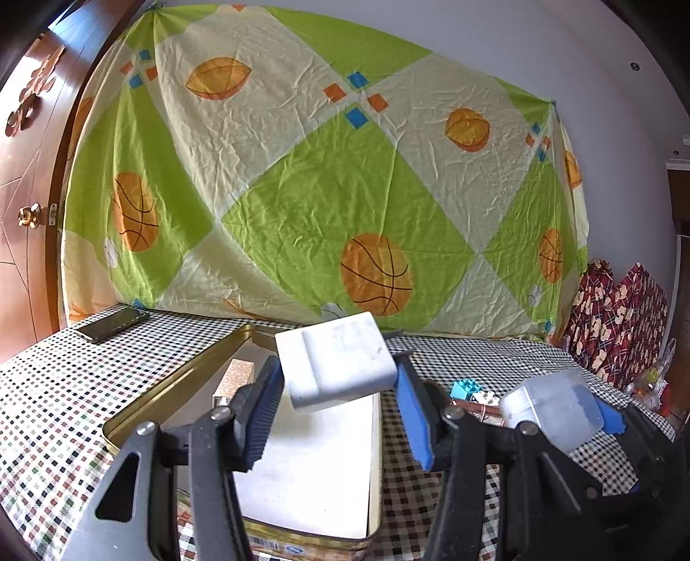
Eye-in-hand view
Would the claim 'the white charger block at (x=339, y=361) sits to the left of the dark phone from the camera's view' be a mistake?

yes

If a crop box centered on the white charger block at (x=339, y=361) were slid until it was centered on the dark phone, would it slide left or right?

left

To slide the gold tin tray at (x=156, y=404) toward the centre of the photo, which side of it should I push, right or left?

left

